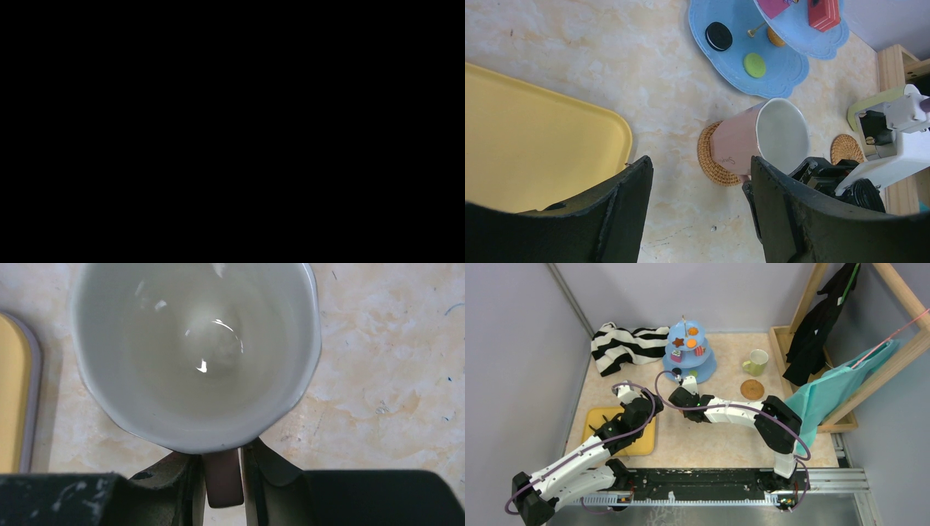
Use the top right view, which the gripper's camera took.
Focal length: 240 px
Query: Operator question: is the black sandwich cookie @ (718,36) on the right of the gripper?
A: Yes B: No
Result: A
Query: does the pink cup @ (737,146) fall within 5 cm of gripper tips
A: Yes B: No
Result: B
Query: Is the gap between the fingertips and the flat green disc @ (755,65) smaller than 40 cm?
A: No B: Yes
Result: B
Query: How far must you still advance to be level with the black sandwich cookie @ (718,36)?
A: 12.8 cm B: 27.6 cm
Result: B
